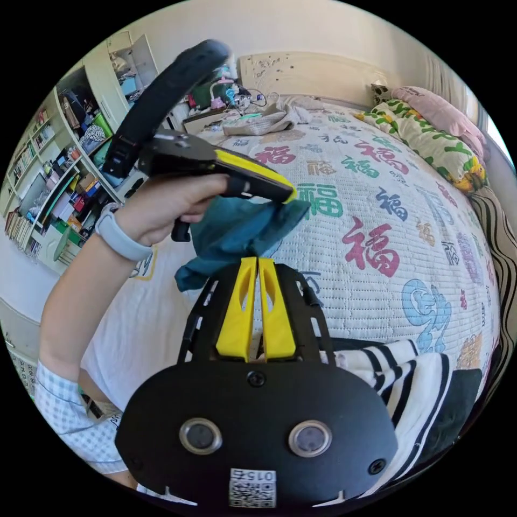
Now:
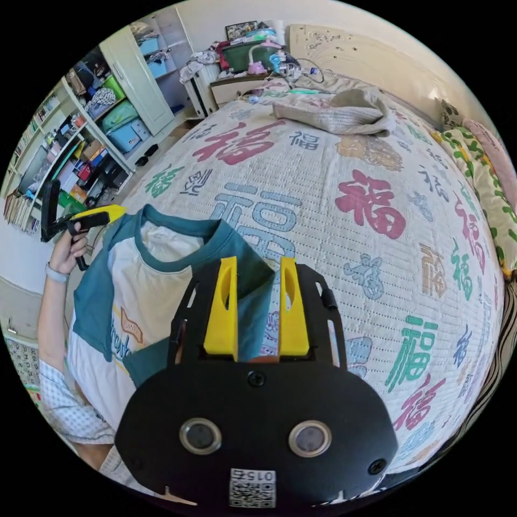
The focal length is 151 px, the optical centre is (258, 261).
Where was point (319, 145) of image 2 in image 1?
[248, 143]
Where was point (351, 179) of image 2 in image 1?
[263, 150]
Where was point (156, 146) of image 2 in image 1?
[141, 180]
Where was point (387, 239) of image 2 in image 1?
[281, 164]
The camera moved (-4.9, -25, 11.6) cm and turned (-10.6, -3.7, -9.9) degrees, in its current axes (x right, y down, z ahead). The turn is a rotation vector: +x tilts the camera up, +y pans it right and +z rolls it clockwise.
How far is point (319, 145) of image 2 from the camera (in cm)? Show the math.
Same point in image 1: (248, 143)
Lens distortion: too large to triangulate
Estimated depth ≈ 22.7 cm
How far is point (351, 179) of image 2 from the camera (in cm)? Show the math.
Same point in image 1: (263, 150)
Lens distortion: too large to triangulate
Estimated depth ≈ 19.4 cm
